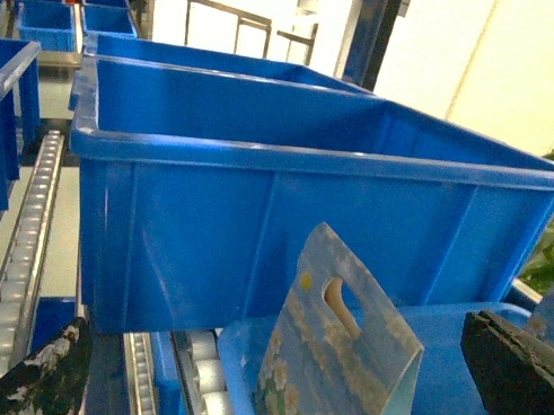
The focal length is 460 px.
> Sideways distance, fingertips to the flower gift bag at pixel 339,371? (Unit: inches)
Right by 1.7 in
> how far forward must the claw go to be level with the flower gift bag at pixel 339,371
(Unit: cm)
About 9.9 cm
